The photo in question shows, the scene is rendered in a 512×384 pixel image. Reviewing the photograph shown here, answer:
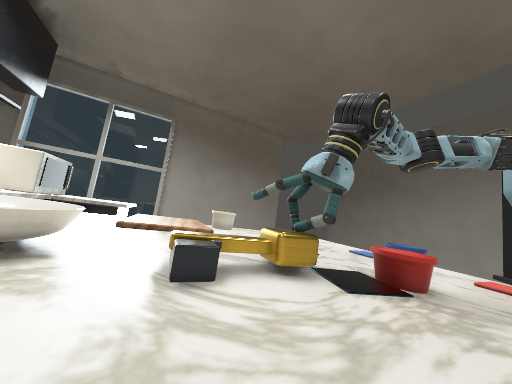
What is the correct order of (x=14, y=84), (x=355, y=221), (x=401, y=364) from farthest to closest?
(x=355, y=221), (x=14, y=84), (x=401, y=364)

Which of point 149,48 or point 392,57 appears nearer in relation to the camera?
point 392,57

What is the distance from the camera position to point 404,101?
95.73 inches

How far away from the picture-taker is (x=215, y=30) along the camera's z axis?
182.1 cm

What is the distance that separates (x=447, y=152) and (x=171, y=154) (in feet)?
10.25

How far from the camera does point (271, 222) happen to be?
3.66 m

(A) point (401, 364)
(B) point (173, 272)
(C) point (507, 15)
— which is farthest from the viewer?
(C) point (507, 15)

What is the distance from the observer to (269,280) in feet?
0.82

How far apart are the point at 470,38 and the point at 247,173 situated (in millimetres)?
2899

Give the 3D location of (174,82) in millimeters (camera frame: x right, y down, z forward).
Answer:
(-1163, -1563, 2690)

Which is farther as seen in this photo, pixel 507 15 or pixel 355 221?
pixel 355 221

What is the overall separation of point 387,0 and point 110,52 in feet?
9.51

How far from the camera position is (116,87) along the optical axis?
2.71m

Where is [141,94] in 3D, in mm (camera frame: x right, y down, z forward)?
(-1724, -1468, 2838)

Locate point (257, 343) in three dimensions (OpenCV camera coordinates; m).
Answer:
(0.001, 0.100, 0.124)

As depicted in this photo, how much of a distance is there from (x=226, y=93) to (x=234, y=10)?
1192mm

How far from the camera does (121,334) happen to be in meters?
0.12

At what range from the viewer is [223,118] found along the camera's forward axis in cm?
335.9

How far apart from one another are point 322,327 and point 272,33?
7.477 ft

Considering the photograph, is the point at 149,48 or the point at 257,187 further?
the point at 257,187

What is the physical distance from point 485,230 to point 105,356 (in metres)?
3.61

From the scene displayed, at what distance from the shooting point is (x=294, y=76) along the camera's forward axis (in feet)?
7.43

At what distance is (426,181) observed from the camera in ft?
9.49
